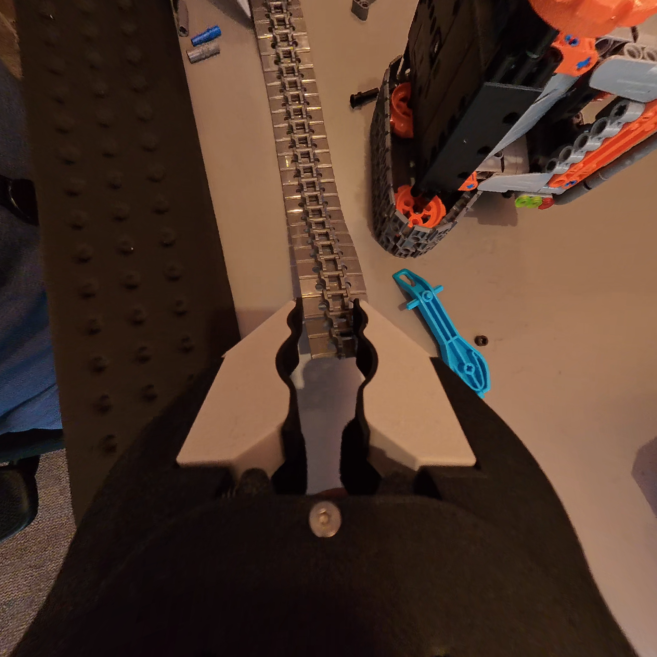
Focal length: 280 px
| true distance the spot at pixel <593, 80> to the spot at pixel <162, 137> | 22.0 centimeters |
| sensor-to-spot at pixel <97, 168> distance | 16.8 centimeters |
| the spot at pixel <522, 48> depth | 8.9 centimeters |
